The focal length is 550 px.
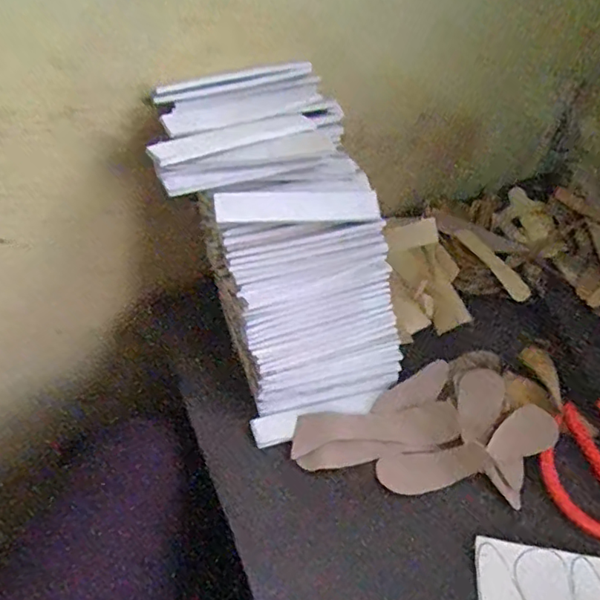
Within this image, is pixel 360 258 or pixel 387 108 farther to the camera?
pixel 387 108

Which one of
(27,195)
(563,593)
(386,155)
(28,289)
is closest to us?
(563,593)

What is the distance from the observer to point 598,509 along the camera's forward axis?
14.59 inches

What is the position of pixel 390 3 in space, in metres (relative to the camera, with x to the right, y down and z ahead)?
(0.078, -0.255, 0.472)

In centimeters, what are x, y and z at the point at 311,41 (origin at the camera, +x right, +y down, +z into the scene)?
(0.9, -21.2, 45.2)

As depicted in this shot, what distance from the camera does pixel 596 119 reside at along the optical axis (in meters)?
0.529

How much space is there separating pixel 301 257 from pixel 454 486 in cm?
18.6

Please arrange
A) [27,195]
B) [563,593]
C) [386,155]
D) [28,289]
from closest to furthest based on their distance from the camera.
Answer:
1. [563,593]
2. [27,195]
3. [28,289]
4. [386,155]

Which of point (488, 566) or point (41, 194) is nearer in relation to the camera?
point (488, 566)

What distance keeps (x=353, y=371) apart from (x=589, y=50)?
1.274 ft

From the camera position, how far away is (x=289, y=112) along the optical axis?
1.217 ft

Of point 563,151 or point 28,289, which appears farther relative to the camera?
point 563,151

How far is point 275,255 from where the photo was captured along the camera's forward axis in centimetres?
35.7

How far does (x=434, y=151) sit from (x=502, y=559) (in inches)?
14.33

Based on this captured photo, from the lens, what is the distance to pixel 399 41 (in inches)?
19.48

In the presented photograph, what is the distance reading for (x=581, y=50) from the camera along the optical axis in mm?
520

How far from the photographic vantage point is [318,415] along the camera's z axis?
15.81 inches

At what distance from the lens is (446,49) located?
0.514 metres

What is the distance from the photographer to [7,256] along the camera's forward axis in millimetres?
434

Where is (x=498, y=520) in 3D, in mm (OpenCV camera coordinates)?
(131, 145, 363)

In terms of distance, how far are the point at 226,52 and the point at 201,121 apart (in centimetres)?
9.9

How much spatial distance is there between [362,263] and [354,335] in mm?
53

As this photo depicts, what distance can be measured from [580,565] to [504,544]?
47 mm
